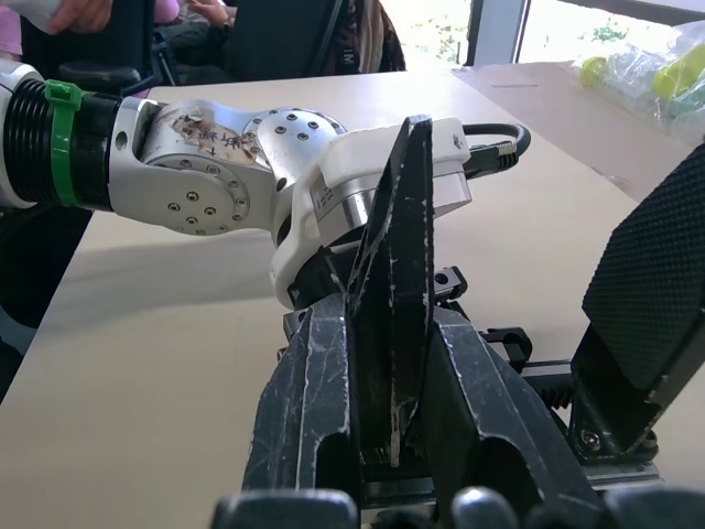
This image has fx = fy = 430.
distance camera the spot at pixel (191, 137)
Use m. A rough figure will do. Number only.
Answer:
0.20
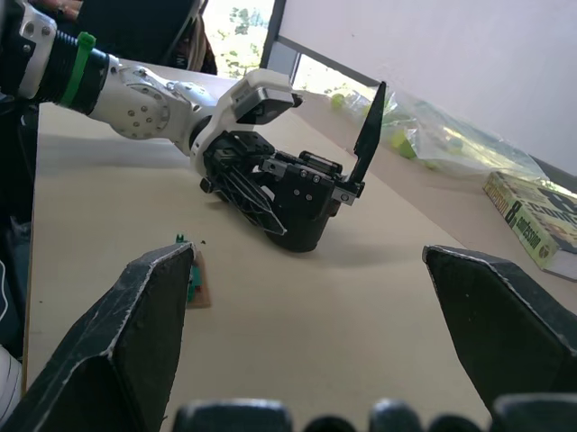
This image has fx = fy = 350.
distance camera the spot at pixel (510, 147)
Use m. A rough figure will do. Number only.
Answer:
0.56
